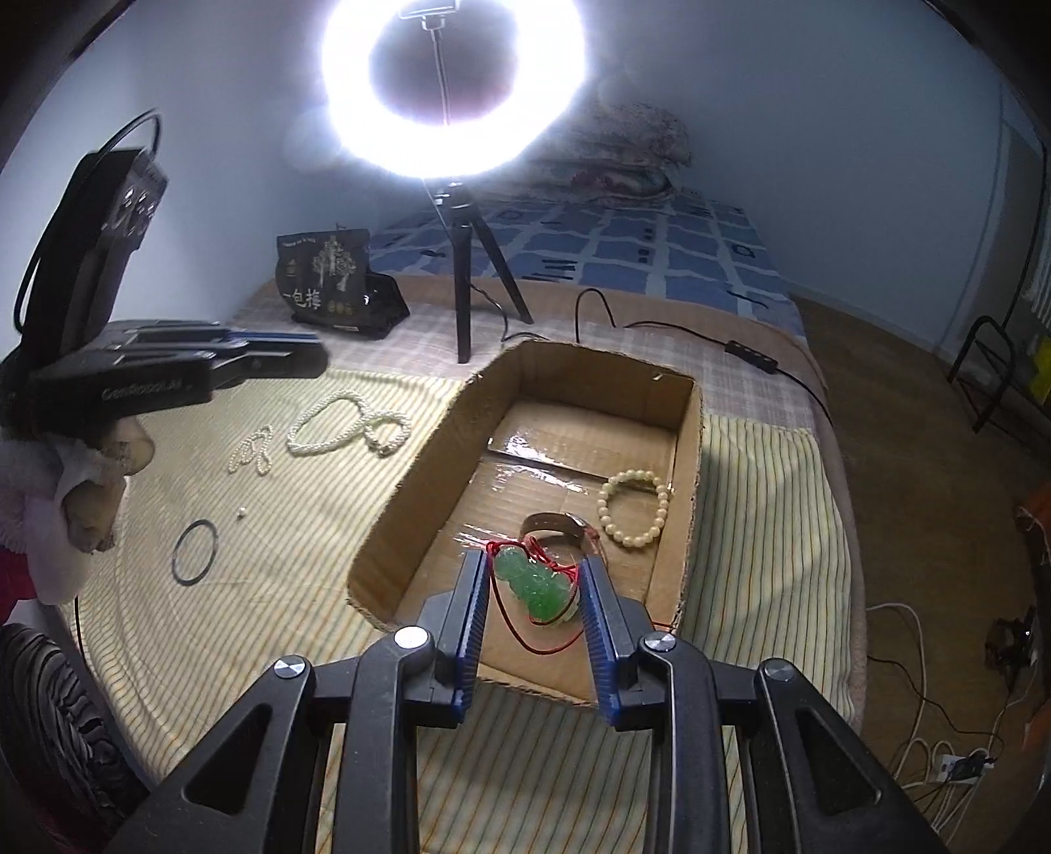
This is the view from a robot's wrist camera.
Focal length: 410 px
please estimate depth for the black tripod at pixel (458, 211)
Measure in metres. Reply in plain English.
The depth is 0.377 m.

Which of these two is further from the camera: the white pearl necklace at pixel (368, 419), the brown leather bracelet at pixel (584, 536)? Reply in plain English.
The white pearl necklace, by depth.

